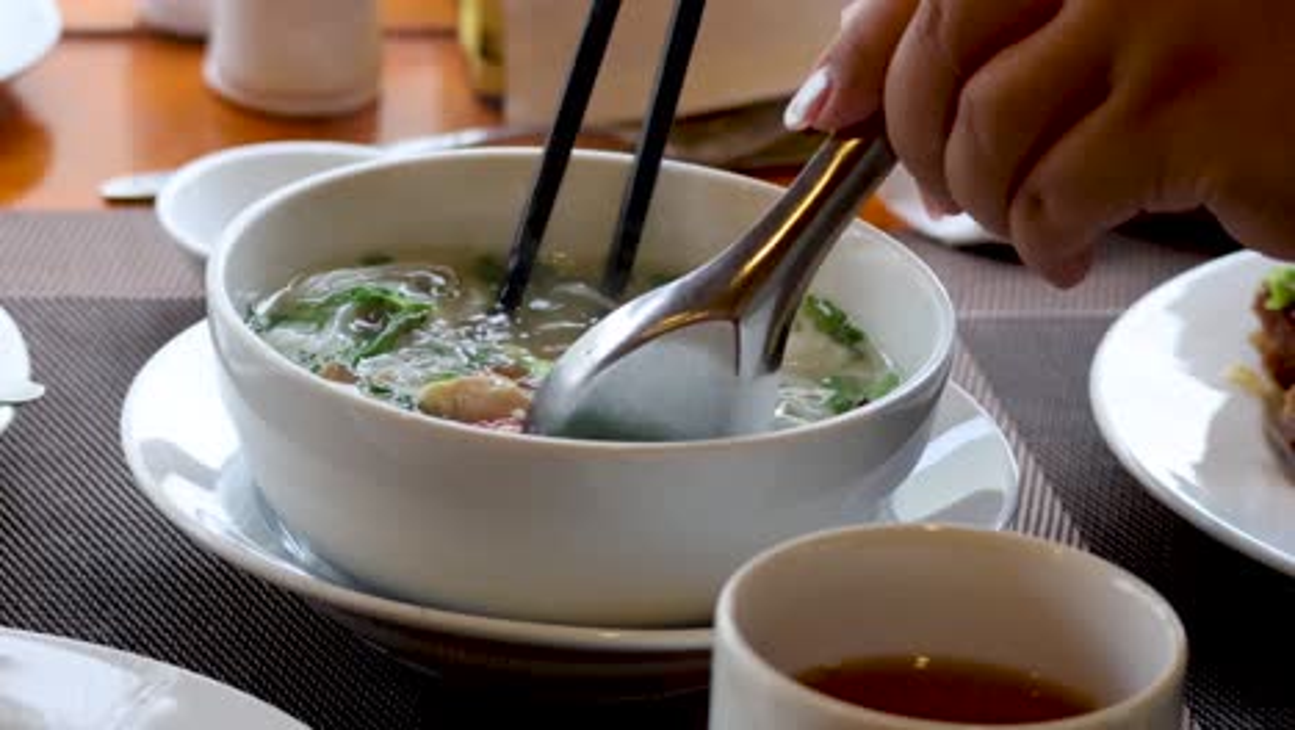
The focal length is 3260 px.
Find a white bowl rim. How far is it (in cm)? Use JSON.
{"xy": [538, 441], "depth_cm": 67.6}
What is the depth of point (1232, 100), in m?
0.70
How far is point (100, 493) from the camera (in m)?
0.83
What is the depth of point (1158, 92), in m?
0.70
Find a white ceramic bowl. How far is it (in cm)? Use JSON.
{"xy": [535, 482], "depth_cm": 67.8}
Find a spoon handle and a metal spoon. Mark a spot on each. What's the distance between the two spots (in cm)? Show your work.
Spoon handle: pixel (801, 230), depth ≈ 72.8 cm
Metal spoon: pixel (712, 319), depth ≈ 72.0 cm
Gap across the image ≈ 2.8 cm
Depth gap = 72.8 - 72.0 = 0.8 cm
Straight-line distance = sqrt(gap across the image^2 + depth gap^2) = sqrt(2.8^2 + 0.8^2) = 2.9 cm
